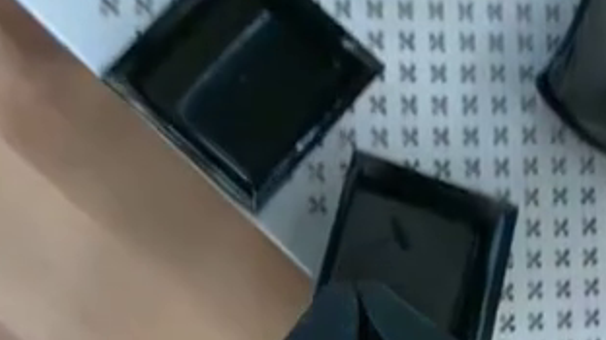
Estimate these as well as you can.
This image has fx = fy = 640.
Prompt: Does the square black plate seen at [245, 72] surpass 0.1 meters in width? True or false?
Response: false

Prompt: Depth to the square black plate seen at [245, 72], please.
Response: about 0.204 meters

